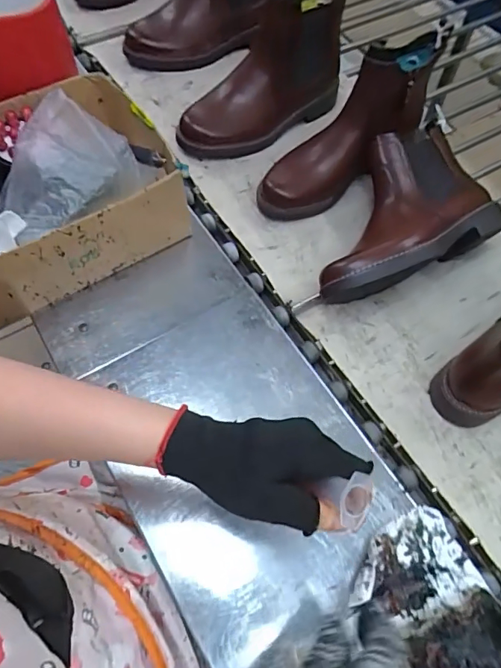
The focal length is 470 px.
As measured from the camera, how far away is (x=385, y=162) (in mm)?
589

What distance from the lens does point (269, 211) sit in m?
0.630

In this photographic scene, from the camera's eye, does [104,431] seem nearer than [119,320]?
Yes

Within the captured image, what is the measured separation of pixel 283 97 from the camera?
0.688 metres

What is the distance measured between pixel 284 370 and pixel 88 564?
0.256m

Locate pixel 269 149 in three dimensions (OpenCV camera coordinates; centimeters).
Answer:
(2.9, -27.1, 70.7)

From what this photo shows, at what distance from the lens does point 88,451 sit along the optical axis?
31.4 centimetres

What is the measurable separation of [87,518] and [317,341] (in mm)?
306

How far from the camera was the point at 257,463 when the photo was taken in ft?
0.964

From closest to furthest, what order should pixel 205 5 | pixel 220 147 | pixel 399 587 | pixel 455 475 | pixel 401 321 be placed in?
pixel 399 587, pixel 455 475, pixel 401 321, pixel 220 147, pixel 205 5

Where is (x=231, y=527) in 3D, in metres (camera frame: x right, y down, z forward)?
(-0.017, 0.182, 0.440)

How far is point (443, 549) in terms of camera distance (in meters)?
0.422

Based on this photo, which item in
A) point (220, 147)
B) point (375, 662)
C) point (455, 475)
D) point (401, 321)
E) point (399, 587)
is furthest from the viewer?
point (220, 147)

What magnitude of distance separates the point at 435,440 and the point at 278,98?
0.510 m

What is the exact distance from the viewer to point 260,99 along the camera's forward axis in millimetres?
675

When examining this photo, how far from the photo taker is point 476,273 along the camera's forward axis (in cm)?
60.8

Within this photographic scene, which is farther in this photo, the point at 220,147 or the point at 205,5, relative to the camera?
the point at 205,5

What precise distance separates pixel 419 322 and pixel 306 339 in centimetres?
13.9

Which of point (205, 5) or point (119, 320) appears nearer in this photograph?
point (119, 320)

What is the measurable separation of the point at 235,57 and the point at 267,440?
70.9 centimetres

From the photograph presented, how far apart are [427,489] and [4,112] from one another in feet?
1.987

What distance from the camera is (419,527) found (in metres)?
0.431

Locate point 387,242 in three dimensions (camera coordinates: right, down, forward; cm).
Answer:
(15.2, -10.2, 53.1)
